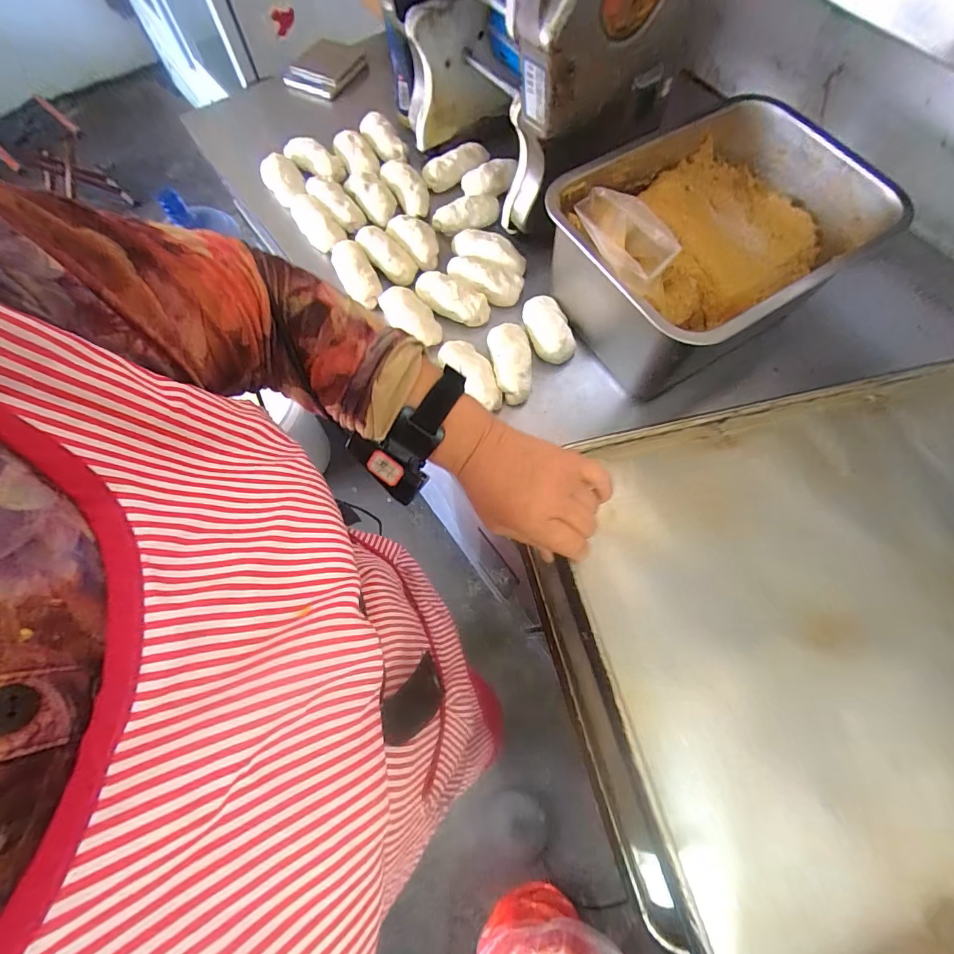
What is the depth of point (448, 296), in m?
0.584
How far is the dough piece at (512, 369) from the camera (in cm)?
56.5
